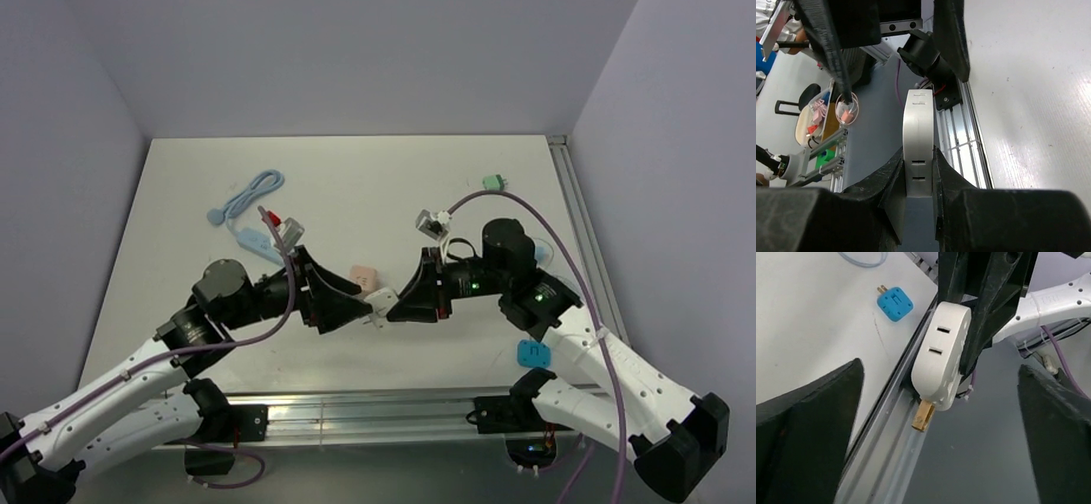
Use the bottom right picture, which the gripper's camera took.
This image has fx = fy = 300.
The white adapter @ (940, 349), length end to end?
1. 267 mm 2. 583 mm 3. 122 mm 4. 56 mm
4
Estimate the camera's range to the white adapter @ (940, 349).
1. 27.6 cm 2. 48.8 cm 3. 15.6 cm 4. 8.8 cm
3
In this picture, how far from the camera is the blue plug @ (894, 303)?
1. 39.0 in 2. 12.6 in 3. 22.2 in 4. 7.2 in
3
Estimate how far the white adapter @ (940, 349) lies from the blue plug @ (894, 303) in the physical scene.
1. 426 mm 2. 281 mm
1
